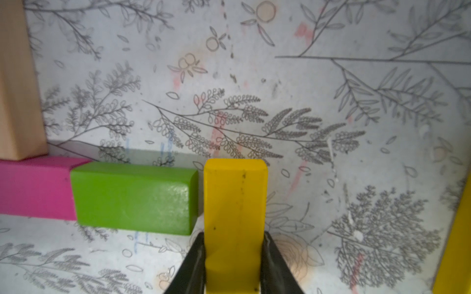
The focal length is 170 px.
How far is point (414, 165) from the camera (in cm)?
8.5
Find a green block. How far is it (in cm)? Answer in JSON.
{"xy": [133, 197], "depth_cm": 8.3}
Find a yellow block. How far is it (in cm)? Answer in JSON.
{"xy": [236, 179], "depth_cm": 7.5}
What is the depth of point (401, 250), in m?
0.094
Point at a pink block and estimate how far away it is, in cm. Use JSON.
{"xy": [46, 181], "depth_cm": 8.3}
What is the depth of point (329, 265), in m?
0.099
